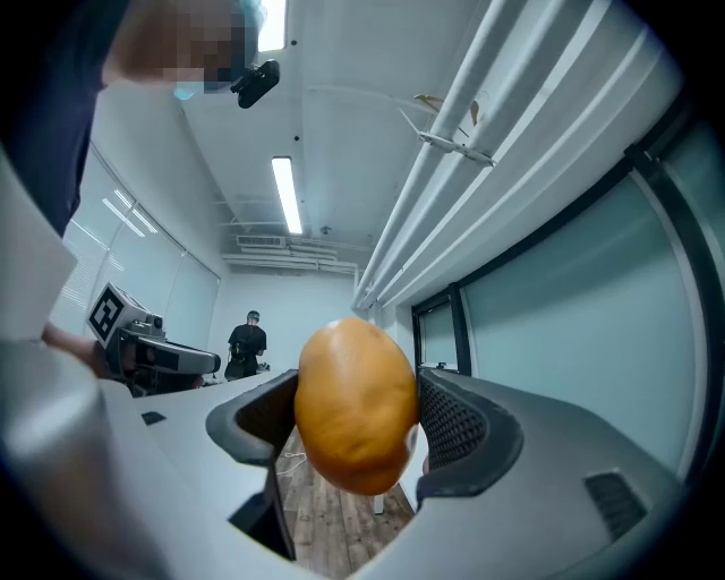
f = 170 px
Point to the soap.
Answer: I can't tell, because I don't see any soap.
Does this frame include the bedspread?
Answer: No.
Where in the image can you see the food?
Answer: x=355, y=406
